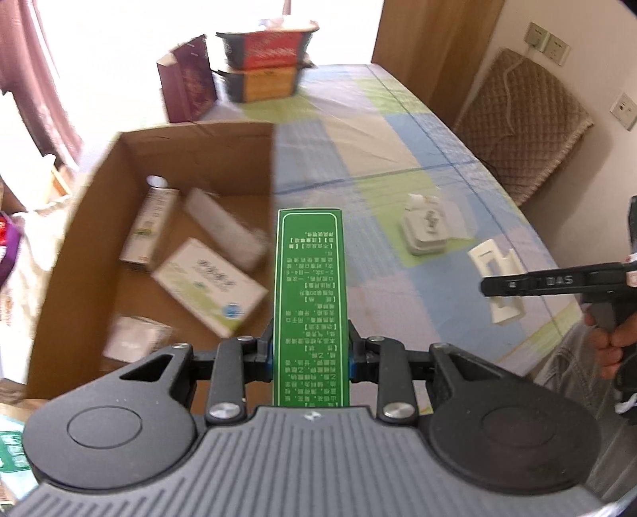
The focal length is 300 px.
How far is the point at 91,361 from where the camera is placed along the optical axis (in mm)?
241

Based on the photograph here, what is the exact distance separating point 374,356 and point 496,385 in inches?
1.82

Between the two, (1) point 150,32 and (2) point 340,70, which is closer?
(2) point 340,70

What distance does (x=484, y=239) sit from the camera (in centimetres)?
42.7

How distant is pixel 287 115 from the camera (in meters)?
0.548

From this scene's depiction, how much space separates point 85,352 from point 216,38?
54.7cm

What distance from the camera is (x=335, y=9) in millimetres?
785

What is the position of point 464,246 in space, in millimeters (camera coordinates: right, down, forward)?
(233, -12, 415)

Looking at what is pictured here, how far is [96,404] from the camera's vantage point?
50 mm

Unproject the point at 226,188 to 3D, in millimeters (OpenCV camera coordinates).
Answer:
(-123, -94, 406)

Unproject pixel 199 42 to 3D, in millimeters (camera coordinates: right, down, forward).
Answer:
(-206, -385, 412)

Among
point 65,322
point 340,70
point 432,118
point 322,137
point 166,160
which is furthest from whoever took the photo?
point 340,70

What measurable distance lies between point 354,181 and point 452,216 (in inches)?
6.79

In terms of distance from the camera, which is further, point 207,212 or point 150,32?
point 150,32

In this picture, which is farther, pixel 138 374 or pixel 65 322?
pixel 65 322

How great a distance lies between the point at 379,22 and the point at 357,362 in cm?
88.8

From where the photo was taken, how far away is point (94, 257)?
0.268 m

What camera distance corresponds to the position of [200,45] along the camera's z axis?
1.370 ft

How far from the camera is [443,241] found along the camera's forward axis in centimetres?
38.6

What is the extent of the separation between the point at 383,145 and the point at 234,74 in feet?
1.054

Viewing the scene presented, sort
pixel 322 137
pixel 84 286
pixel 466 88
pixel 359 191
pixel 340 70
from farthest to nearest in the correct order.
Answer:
1. pixel 466 88
2. pixel 340 70
3. pixel 322 137
4. pixel 359 191
5. pixel 84 286

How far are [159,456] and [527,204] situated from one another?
1177 mm

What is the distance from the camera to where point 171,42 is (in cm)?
121.3
